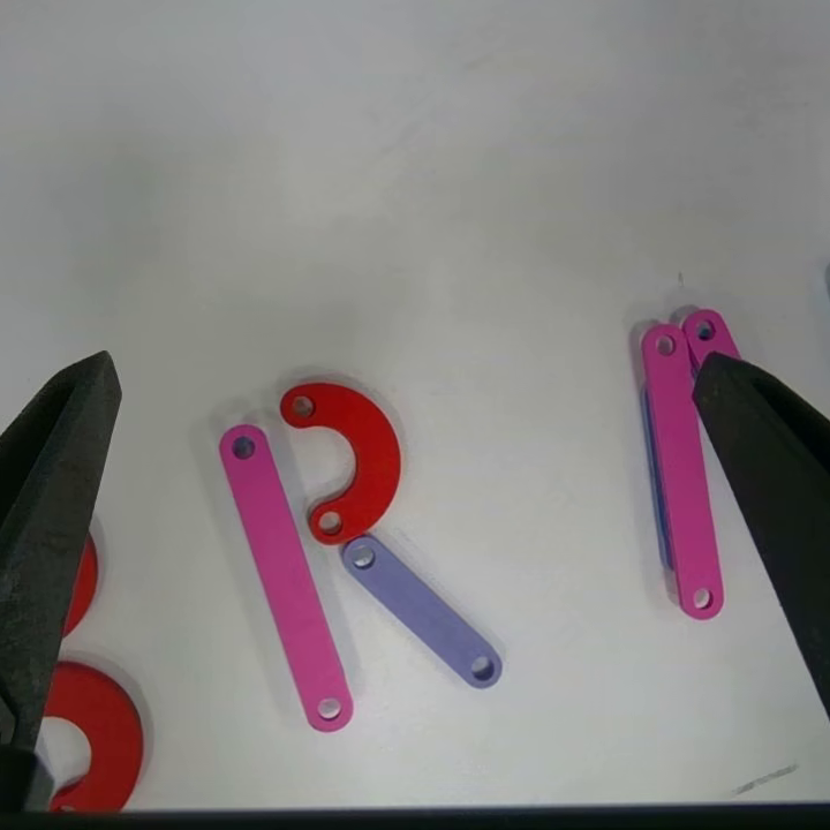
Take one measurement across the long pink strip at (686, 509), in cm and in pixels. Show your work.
Real span: about 13.1 cm
Edges: (661, 324), (701, 618)
Apparent span = sqrt((701 - 661)^2 + (618 - 324)^2) = 297 px
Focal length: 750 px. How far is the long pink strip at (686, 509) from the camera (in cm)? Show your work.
Depth = focal length * real span / apparent span = 750 * 13.1 / 297 = 33.1 cm
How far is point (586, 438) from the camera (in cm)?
33.1
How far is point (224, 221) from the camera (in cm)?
31.9
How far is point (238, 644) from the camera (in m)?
0.31
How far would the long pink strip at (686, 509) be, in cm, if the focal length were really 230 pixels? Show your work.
Depth = focal length * real span / apparent span = 230 * 13.1 / 297 = 10.1 cm
